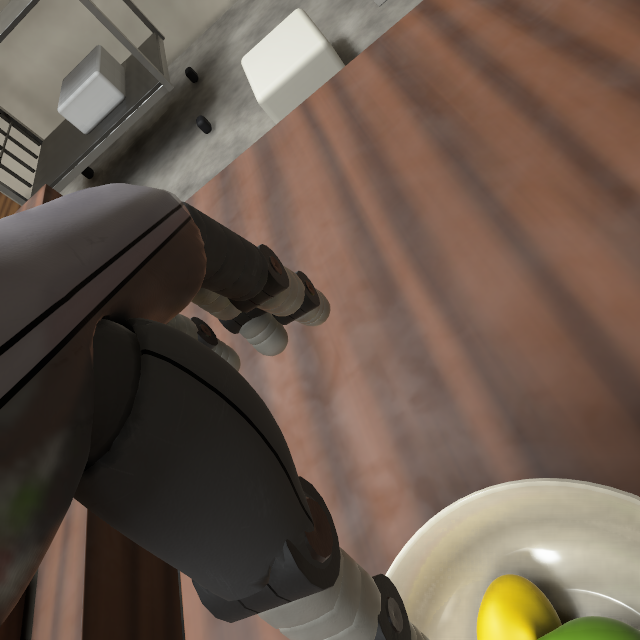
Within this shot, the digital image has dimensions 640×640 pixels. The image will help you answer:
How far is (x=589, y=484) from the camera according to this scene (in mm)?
200

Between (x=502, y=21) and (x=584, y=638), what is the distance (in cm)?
43.3

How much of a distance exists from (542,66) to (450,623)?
14.18 inches

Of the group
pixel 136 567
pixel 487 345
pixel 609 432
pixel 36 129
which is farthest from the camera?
pixel 36 129

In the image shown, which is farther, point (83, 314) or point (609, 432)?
point (609, 432)

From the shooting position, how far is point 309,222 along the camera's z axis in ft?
1.49

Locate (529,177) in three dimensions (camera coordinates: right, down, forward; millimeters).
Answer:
(133, -90, 344)

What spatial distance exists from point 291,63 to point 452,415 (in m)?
2.05

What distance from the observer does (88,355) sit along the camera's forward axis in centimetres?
6.9

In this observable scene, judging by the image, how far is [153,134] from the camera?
3172 millimetres

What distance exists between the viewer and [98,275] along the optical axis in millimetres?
79

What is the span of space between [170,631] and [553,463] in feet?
1.83

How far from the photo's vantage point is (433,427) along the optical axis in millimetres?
299

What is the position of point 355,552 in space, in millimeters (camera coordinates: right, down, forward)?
(19, 124, 289)

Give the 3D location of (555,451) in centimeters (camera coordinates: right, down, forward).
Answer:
(11.1, 6.2, 25.7)

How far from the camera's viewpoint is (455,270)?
342 mm

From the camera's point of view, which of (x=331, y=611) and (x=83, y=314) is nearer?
(x=83, y=314)

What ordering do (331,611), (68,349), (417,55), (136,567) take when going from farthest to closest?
(136,567) > (417,55) > (331,611) > (68,349)

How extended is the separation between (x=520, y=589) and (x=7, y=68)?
162.75 inches

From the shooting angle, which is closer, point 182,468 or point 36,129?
point 182,468

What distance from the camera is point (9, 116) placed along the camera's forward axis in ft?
10.22

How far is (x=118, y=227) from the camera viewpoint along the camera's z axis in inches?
3.62

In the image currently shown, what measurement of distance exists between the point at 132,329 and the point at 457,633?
217 mm
